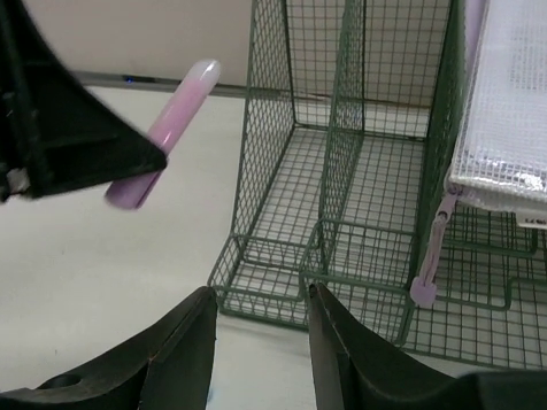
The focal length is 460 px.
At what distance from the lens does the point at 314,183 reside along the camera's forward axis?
54.5 cm

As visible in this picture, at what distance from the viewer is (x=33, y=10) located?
763 mm

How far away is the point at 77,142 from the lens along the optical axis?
0.239 metres

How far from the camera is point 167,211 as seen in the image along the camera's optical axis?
54.2 cm

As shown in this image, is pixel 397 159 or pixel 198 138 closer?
pixel 397 159

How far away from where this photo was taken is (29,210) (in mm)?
569

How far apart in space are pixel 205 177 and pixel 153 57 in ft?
0.965

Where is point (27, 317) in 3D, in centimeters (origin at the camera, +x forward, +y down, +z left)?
(45.2, 11.4, 25.0)

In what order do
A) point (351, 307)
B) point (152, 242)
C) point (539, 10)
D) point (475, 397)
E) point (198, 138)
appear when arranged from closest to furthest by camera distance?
point (475, 397), point (539, 10), point (351, 307), point (152, 242), point (198, 138)

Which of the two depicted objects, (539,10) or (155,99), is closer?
(539,10)

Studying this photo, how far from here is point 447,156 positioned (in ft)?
0.767

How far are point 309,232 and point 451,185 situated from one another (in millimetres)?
284

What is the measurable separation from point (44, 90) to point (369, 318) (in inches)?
12.44

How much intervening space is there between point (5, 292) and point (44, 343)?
0.092 m

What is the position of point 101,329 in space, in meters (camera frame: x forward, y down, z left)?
(0.435, 0.121, 0.167)

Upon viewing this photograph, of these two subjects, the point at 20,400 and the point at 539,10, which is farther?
the point at 539,10

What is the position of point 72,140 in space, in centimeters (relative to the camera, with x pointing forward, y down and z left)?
(23.6, -3.3, 10.3)

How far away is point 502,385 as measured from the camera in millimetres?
32

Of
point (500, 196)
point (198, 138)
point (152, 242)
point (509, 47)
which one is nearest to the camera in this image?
point (500, 196)

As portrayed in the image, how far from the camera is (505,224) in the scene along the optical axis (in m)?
0.470

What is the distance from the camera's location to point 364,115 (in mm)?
624

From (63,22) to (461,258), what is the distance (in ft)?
2.331

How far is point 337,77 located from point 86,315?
32.9cm
